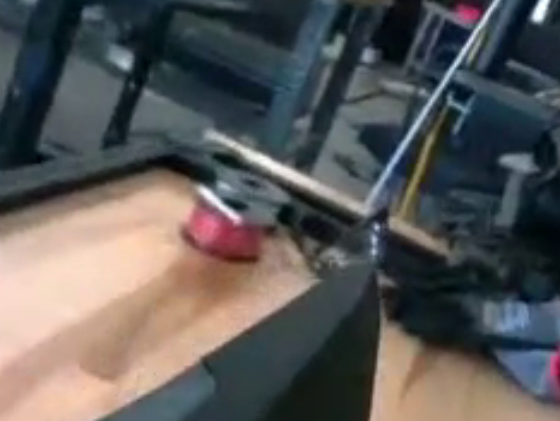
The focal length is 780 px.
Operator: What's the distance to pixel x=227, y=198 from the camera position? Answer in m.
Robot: 0.671 m
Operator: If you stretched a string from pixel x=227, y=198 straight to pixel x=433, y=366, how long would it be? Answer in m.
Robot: 0.220 m
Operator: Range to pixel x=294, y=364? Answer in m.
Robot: 0.077 m
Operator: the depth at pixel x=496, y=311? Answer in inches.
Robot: 25.1 in
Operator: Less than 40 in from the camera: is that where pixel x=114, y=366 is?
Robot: yes
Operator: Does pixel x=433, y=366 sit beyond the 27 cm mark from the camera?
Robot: yes
